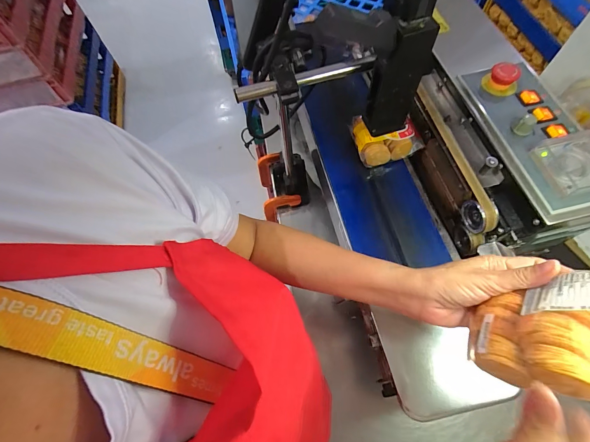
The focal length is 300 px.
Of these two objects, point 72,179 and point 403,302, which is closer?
point 72,179

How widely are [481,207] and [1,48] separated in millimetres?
1825

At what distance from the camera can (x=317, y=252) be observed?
362mm

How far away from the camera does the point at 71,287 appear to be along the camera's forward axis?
16.1 cm

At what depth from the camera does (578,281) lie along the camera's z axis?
0.225 meters

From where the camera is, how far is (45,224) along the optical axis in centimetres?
16.2

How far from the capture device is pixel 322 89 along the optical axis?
0.560m

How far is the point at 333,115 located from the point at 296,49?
0.189m

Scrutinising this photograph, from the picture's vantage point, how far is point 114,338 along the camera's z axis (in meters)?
0.168

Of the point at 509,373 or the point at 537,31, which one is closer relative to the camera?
the point at 509,373

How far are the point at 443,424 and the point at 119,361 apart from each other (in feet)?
1.750

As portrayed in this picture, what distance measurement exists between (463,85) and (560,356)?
40.8 cm

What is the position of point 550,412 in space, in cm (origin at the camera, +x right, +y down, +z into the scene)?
(15.1, 11.4, 17.8)

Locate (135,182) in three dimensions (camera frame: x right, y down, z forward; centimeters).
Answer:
(-11.3, -2.8, 21.3)

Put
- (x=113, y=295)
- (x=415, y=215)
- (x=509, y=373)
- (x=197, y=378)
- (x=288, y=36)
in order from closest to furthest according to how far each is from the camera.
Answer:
(x=113, y=295), (x=197, y=378), (x=509, y=373), (x=288, y=36), (x=415, y=215)

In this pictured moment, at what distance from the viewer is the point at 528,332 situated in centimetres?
23.1

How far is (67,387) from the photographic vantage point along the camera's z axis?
0.148 metres

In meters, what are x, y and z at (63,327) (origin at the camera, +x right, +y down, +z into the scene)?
(-0.116, 0.053, 0.151)

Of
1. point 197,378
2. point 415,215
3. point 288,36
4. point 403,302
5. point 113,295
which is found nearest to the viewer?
point 113,295

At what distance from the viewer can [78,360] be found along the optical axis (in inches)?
5.94

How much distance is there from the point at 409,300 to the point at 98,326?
261 millimetres
